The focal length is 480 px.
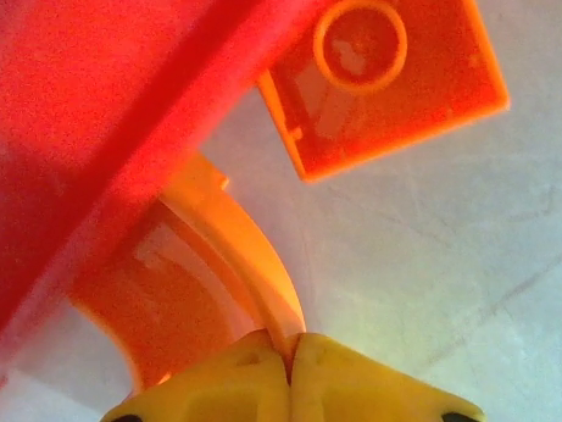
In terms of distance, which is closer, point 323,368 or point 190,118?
point 190,118

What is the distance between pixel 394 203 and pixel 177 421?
0.05 metres

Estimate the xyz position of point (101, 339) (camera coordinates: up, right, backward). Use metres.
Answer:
(-0.031, -0.043, -0.116)

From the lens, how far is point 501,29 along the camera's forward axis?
7.1 cm

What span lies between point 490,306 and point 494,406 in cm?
2.3

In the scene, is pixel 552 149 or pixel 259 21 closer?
pixel 259 21

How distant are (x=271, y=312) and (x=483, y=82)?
5.1 centimetres

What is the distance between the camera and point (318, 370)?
77mm

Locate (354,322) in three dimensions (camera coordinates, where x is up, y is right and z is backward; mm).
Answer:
(-22, 15, -97)

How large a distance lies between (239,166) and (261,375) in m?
0.04

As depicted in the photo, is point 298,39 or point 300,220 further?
point 300,220

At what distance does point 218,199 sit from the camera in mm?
87

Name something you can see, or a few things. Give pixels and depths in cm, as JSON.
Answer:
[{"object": "orange arched brick", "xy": [183, 278], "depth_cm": 9.9}]

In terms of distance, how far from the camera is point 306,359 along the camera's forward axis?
0.08 metres

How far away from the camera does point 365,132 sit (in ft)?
0.23

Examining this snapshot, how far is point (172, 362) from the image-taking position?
0.10 meters

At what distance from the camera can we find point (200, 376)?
75mm

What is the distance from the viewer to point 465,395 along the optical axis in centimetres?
9.7
